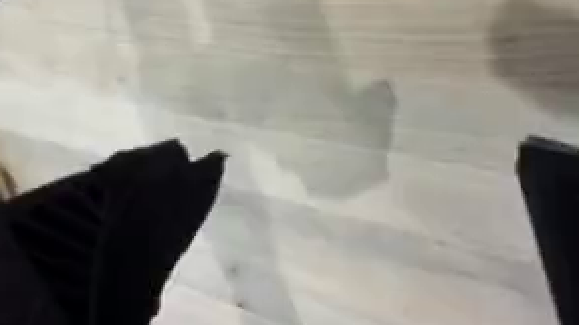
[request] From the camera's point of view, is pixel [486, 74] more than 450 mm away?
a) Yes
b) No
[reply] b) No
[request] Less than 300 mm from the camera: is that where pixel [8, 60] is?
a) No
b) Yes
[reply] a) No
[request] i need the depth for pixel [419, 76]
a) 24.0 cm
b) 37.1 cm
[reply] b) 37.1 cm
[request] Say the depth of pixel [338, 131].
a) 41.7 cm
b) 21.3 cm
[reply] a) 41.7 cm
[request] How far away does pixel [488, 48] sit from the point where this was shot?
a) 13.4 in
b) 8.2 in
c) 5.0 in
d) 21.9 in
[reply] a) 13.4 in
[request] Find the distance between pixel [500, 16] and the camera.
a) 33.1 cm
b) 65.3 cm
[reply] a) 33.1 cm
